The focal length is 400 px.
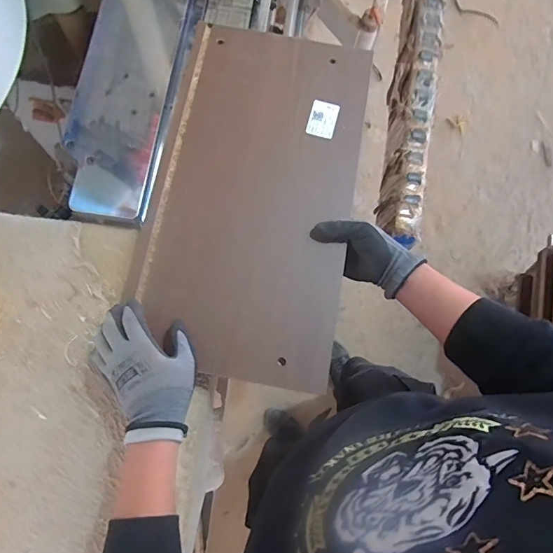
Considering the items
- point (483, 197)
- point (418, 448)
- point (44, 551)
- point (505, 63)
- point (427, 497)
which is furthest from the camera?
point (505, 63)

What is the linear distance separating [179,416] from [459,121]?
6.142 ft

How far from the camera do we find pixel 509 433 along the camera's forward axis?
0.269m

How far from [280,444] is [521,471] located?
1.299m

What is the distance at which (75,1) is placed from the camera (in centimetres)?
79.8

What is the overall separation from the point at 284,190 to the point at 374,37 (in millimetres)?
957

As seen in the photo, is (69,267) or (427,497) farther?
(69,267)

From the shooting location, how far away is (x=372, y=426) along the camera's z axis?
1.467 feet

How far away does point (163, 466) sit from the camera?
409 mm

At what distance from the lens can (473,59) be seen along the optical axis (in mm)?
1998

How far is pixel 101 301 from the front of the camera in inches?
22.03

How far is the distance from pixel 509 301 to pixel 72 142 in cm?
158.0

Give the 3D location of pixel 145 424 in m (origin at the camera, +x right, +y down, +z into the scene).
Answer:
(-0.143, 0.162, 0.424)

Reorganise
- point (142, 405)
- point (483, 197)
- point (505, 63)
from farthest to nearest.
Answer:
point (505, 63) → point (483, 197) → point (142, 405)

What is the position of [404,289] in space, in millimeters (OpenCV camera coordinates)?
(176, 19, 549)

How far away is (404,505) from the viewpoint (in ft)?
0.884

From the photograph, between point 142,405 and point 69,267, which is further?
point 69,267

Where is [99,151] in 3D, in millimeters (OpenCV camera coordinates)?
(-261, -183, 595)

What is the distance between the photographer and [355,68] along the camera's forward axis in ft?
2.093

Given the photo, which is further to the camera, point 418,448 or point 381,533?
point 418,448

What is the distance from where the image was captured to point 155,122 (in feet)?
2.010

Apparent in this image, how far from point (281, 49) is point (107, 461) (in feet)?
2.180

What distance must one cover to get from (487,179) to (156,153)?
5.405 ft
